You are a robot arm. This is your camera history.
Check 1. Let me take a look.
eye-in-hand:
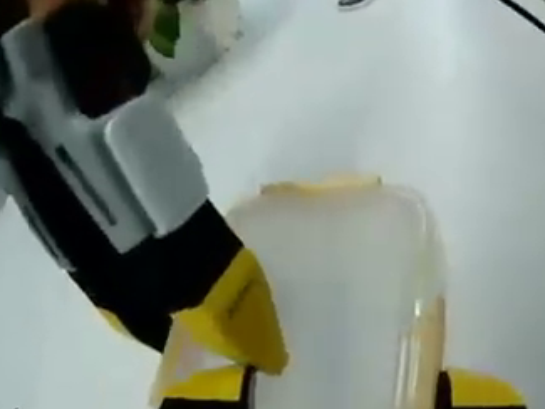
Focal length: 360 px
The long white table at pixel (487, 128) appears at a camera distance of 236 mm.
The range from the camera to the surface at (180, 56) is 536 mm.
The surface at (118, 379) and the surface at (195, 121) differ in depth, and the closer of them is the surface at (118, 379).
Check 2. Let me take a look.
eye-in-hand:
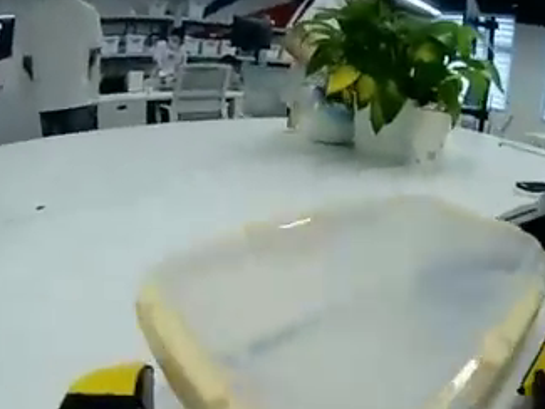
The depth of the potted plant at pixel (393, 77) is 553 mm.
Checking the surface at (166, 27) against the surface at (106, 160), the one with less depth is the surface at (106, 160).
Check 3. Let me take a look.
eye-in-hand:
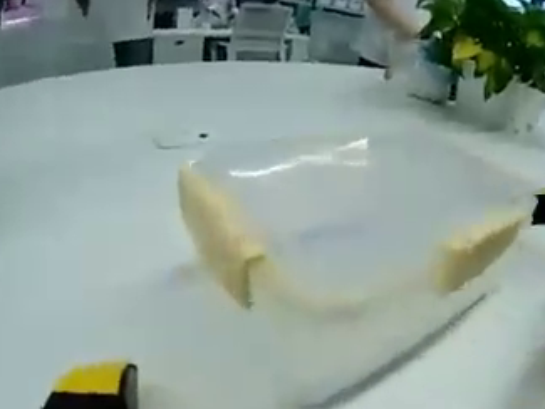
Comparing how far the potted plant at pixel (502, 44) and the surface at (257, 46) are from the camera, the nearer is the potted plant at pixel (502, 44).
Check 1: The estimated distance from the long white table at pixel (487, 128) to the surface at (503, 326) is 160 mm.
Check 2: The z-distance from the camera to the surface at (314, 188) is 459 mm.
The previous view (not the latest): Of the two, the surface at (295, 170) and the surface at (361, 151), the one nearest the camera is the surface at (295, 170).
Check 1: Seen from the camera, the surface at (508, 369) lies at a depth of 136 mm.
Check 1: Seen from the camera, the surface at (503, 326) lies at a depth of 151 mm.
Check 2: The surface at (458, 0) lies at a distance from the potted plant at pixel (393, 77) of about 5733 mm.
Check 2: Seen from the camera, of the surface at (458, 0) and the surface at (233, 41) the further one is the surface at (458, 0).
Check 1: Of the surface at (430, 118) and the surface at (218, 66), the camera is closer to the surface at (430, 118).
